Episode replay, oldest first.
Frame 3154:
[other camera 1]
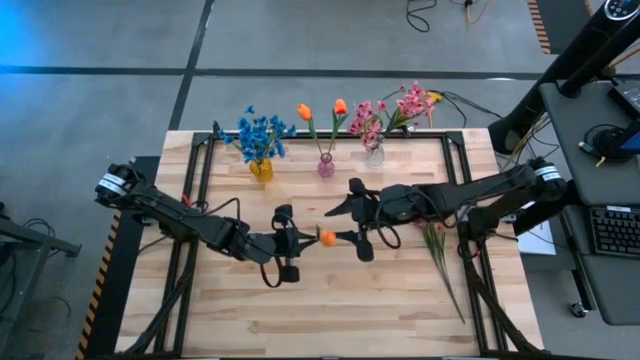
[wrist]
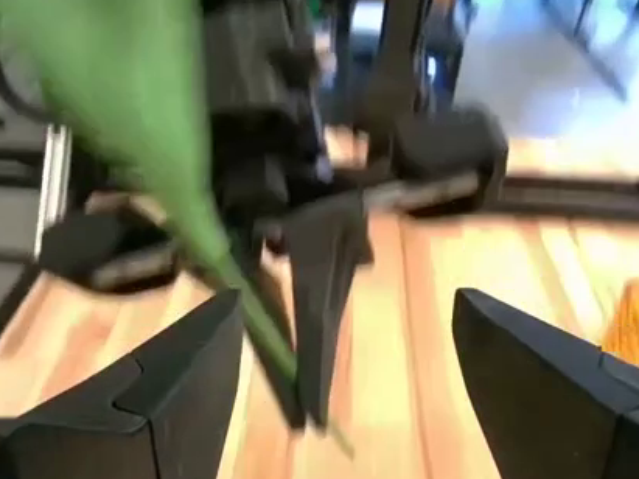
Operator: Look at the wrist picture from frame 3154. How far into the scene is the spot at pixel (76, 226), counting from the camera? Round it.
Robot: Close to 20 cm.
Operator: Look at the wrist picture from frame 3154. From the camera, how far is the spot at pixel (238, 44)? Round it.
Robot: I'd say 15 cm.
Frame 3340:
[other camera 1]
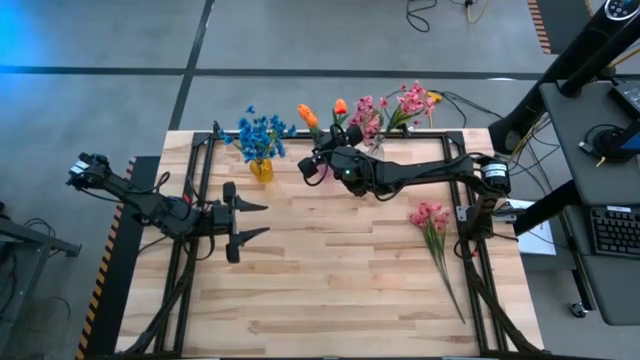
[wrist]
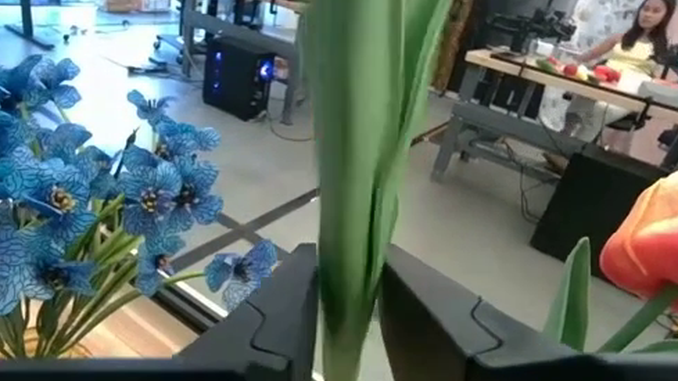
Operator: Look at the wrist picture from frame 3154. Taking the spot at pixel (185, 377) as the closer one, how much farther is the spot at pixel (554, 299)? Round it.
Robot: Close to 44 cm.
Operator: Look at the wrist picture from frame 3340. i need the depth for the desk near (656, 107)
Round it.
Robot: Roughly 222 cm.
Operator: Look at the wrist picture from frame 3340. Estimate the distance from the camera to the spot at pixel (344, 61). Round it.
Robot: I'd estimate 9 cm.
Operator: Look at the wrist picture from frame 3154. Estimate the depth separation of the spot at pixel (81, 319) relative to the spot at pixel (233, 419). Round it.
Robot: I'd say 7 cm.
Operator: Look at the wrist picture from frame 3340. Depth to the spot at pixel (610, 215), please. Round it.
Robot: Close to 223 cm.
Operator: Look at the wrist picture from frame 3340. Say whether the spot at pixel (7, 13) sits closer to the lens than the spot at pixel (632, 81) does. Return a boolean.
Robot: False
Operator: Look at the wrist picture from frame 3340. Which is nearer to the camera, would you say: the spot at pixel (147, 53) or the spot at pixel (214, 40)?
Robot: The spot at pixel (214, 40) sits closer.
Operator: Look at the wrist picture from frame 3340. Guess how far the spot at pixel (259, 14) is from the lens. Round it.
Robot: It's about 354 cm away.
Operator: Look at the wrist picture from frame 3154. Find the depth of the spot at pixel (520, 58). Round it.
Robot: I'd say 319 cm.
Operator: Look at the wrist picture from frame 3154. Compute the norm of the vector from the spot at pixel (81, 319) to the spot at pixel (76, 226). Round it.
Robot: I'd say 32 cm.
